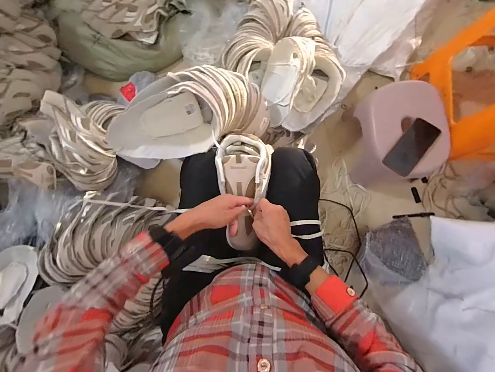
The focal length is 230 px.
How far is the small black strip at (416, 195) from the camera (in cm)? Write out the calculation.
Opposite edges: (412, 187), (418, 203)
True span ≈ 6.1 cm
Span in pixels = sqrt((418 - 412)^2 + (203 - 187)^2) = 17 px
Distance = focal length * true span / span in pixels = 230 * 6.1 / 17 = 82.5 cm
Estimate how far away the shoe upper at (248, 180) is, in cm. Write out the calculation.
Opposite edges: (249, 133), (232, 247)
True span ≈ 25.2 cm
Span in pixels = sqrt((249 - 232)^2 + (247 - 133)^2) = 115 px
Distance = focal length * true span / span in pixels = 230 * 25.2 / 115 = 50.4 cm
